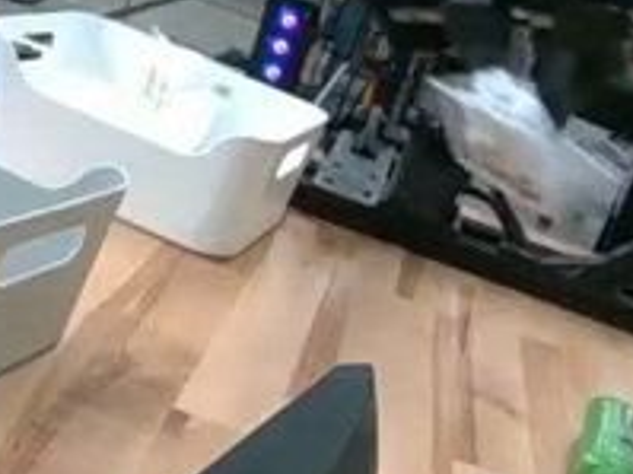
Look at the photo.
Along the viewing direction, how far away is pixel <427, 431>? A rough figure will do. Answer: 53 cm
does the camera sit more than 50 cm from pixel <421, 338> Answer: yes
does the camera sit more than 53 cm from pixel <561, 287> Answer: yes
